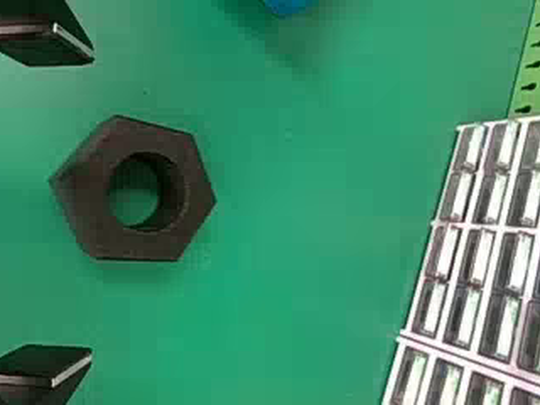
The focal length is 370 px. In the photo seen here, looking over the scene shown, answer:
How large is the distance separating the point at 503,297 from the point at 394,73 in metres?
0.299

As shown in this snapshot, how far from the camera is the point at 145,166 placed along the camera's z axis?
27.0 cm

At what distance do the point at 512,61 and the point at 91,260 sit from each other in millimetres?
777

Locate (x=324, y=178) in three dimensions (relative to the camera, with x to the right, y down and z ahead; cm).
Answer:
(5.8, -2.6, 38.8)

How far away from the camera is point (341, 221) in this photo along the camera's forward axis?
1.340 ft

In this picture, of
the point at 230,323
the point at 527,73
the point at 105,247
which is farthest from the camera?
the point at 527,73

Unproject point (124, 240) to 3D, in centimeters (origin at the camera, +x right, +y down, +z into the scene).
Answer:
(-8.6, 2.2, 21.5)

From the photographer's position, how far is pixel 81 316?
24.9cm

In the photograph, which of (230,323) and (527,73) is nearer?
(230,323)

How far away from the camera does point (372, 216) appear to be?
0.442 m

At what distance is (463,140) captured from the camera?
1.765ft

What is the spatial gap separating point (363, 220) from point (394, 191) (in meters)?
0.069

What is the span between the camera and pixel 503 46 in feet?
2.120

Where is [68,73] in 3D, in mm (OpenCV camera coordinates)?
(-131, -84, 237)

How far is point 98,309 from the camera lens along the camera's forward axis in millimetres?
255

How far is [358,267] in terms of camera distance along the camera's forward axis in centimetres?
43.0

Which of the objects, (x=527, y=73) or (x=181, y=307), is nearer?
(x=181, y=307)

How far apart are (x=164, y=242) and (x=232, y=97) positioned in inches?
5.76

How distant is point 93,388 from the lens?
10.04 inches

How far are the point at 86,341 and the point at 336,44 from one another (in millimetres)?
359

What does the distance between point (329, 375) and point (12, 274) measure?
1.080 ft

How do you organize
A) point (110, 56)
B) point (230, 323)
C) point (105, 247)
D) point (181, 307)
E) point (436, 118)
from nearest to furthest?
point (105, 247), point (110, 56), point (181, 307), point (230, 323), point (436, 118)

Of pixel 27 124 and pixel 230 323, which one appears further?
pixel 230 323
